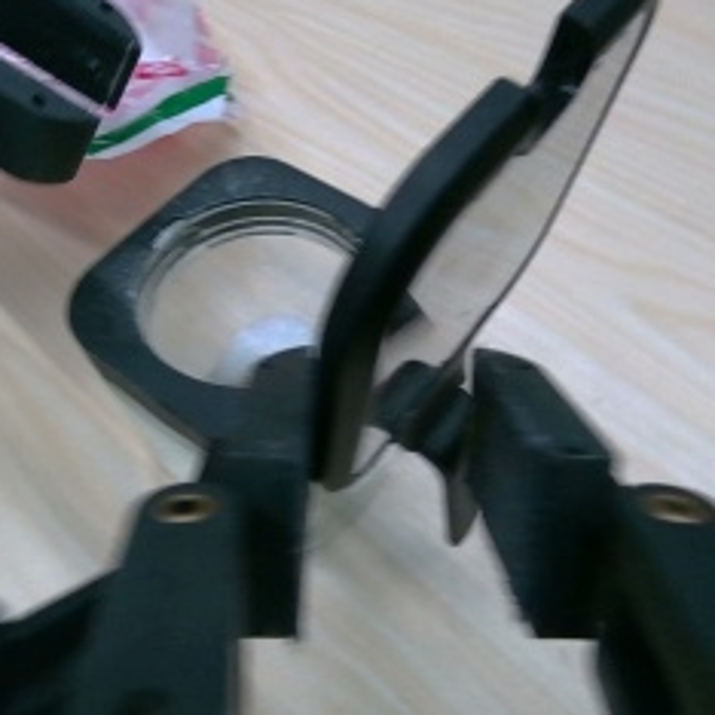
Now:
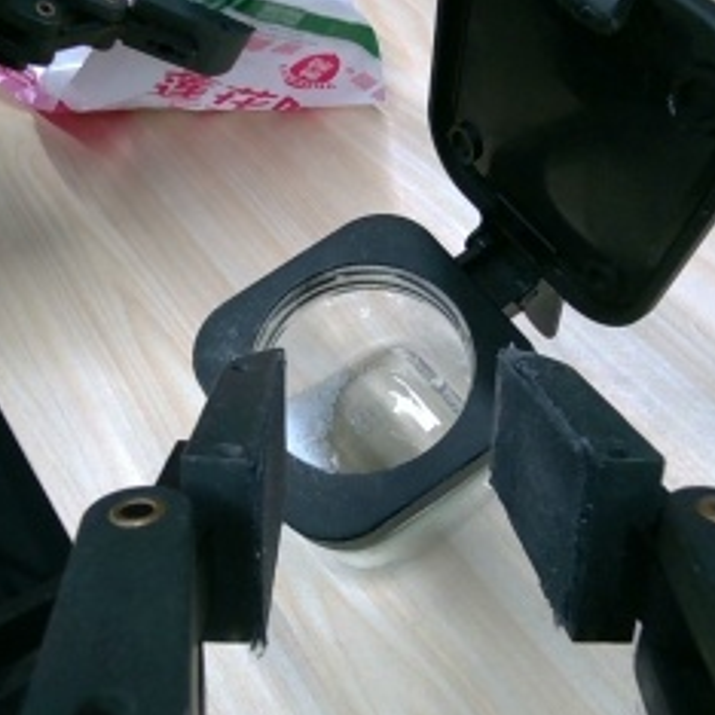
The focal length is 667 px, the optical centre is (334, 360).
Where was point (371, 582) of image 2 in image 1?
hidden
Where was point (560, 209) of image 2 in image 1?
moved
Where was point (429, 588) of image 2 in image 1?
[335, 568]
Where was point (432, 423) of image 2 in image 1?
hidden
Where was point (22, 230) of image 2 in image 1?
out of view
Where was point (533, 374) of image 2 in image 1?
on the gripper
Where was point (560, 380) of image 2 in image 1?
on the gripper
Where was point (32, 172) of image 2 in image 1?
out of view
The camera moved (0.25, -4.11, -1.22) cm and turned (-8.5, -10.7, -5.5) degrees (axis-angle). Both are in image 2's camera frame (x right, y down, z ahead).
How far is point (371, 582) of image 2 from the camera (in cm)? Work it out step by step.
In image 1: hidden, so can't triangulate
Depth ≈ 22.5 cm
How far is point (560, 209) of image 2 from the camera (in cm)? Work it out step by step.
In image 1: it moved, so can't triangulate
Depth ≈ 14.5 cm
